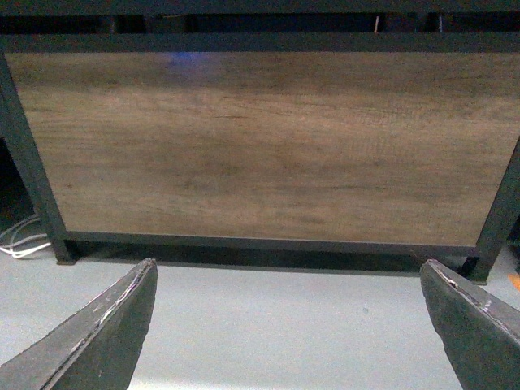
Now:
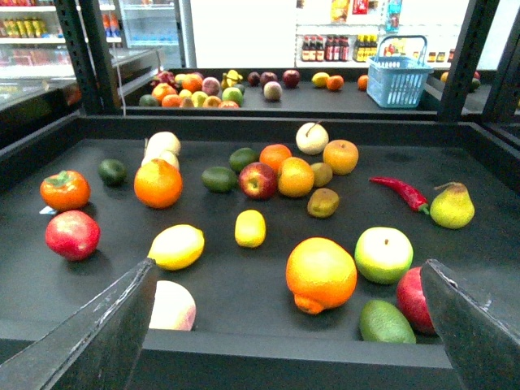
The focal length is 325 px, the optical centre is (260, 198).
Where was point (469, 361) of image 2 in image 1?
on the gripper
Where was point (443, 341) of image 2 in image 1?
on the gripper
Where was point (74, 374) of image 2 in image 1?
on the gripper
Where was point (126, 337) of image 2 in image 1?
on the gripper
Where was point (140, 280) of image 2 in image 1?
on the gripper
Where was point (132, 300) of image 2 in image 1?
on the gripper
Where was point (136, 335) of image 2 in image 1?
on the gripper
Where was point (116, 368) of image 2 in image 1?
on the gripper
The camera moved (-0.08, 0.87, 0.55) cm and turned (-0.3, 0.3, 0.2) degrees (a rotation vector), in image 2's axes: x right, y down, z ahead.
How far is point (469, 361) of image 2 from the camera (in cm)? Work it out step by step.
Match in image 1: it moves with the camera, so can't triangulate
Estimated depth: about 8.0 cm
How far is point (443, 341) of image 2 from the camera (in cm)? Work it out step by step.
Match in image 1: it moves with the camera, so can't triangulate
Estimated depth: about 9.1 cm
